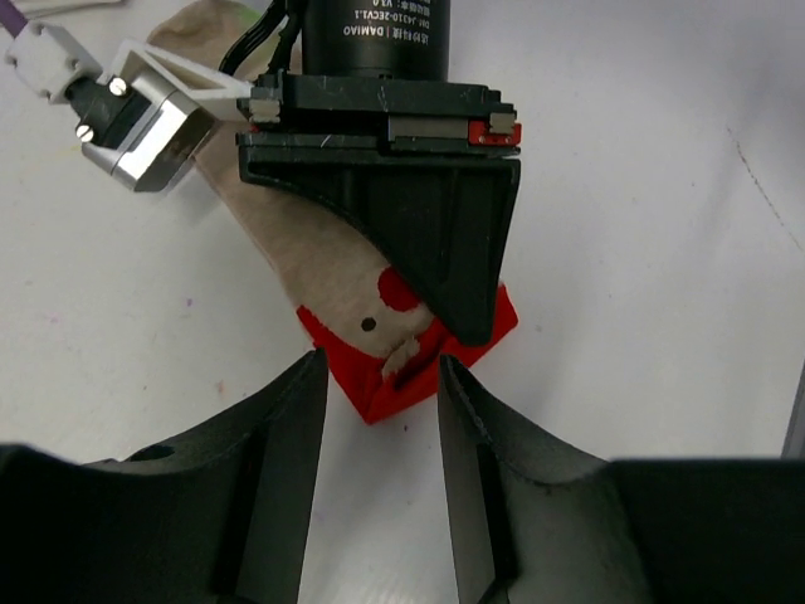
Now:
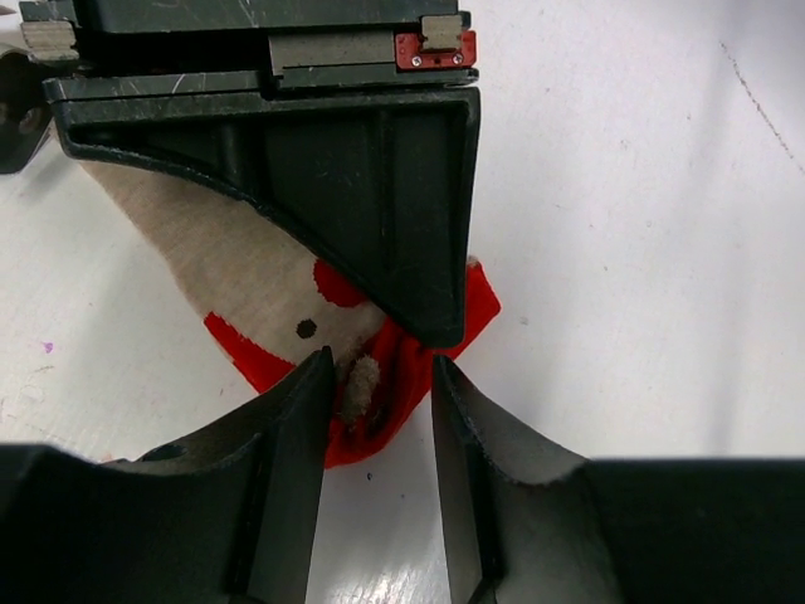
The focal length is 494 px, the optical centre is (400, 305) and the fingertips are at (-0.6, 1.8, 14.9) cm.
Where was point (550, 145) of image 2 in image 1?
[572, 196]
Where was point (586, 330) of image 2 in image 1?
[590, 340]
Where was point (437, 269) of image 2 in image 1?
[477, 285]
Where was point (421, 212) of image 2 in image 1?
[470, 243]
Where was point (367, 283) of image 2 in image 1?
[425, 290]
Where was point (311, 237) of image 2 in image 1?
[391, 252]
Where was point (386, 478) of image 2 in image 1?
[419, 431]
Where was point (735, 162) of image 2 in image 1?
[731, 224]
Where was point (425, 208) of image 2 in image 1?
[473, 240]
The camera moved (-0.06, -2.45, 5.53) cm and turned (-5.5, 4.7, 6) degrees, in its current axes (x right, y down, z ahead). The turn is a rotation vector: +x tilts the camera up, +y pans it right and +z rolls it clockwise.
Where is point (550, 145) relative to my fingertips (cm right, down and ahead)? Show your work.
Match in image 1: (572, 196)
Lens distortion: small
Without the rotation = (572, 196) rotated by (5.5, -4.7, -6) degrees = (517, 133)
Disparity in x = 517 - 550 = -33 px
Pixels from centre = 517 - 400 = 117 px
Depth = (focal length * move right - pixels from centre * move ahead) / disparity = (494 * (-0.06) - 117 * 5.53) / (-33) = (-29.64 - 647.01) / (-33) = -676.65 / (-33) = 20.5 cm
Right of the camera = (x - centre x) * depth / focal length = (550 - 400) * 20.5 / 494 = 6.2 cm
Down from the camera = (y - centre y) * depth / focal length = (145 - 305) * 20.5 / 494 = -6.6 cm
From the fingertips = (right, down, depth) - fingertips = (6.2, -6.6, 20.5) - (-0.6, 1.8, 14.9) = (6.8, -8.4, 5.6) cm
Between the fingers? no
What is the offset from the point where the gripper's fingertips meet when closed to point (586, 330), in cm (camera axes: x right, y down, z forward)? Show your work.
Match in image 1: (590, 340)
Lens distortion: small
Without the rotation = (590, 340) rotated by (5.5, -4.7, -6) degrees = (545, 275)
Disparity in y = 275 - 330 = -55 px
Pixels from centre = 275 - 305 = -30 px
Depth = (focal length * move down - pixels from centre * move ahead) / disparity = (494 * (-2.45) - (-30) * 5.53) / (-55) = (-1210.3 - (-165.9)) / (-55) = -1044.4 / (-55) = 19.0 cm
Right of the camera = (x - centre x) * depth / focal length = (586 - 400) * 19.0 / 494 = 7.2 cm
Down from the camera = (y - centre y) * depth / focal length = (330 - 305) * 19.0 / 494 = 1.0 cm
From the fingertips = (right, down, depth) - fingertips = (7.2, 1.0, 19.0) - (-0.6, 1.8, 14.9) = (7.8, -0.8, 4.1) cm
Between the fingers? no
